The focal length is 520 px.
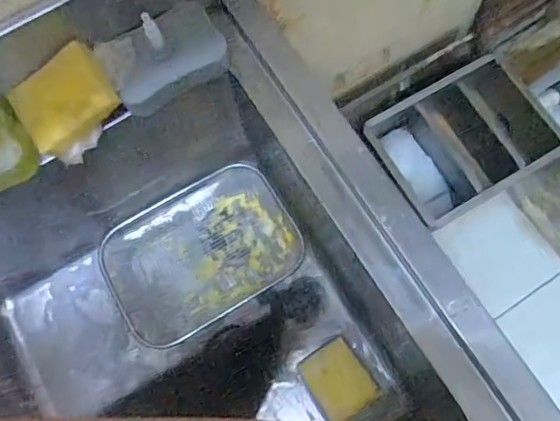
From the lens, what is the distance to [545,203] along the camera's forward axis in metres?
1.34

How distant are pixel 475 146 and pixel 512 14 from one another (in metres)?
0.36

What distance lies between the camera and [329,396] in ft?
2.58

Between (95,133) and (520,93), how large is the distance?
1.00 m

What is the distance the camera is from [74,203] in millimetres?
899

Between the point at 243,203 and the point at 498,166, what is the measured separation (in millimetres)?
693

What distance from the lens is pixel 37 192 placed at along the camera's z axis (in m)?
0.88

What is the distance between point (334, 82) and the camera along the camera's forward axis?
1166mm

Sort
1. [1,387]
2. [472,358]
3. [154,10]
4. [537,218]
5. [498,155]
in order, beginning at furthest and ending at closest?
[537,218] → [498,155] → [1,387] → [154,10] → [472,358]

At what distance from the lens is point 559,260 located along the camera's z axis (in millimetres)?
1372

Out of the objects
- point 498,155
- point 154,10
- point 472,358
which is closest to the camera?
point 472,358

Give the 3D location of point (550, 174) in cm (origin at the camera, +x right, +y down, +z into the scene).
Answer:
(69.3, -9.3, 130.2)

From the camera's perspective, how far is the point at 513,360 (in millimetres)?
504

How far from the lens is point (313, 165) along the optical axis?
59.9 cm

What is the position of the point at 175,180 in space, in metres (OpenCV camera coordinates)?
(-0.179, -0.052, 0.907)

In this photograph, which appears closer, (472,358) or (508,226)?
(472,358)

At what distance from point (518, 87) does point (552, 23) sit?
1.129ft

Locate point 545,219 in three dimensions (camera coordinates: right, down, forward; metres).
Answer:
(0.708, 0.024, 1.358)

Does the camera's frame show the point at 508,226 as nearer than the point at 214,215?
No

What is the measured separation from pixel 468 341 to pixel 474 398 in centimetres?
5.6

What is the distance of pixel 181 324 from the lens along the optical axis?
841 mm

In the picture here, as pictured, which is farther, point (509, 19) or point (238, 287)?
point (509, 19)

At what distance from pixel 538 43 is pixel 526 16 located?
0.419 feet
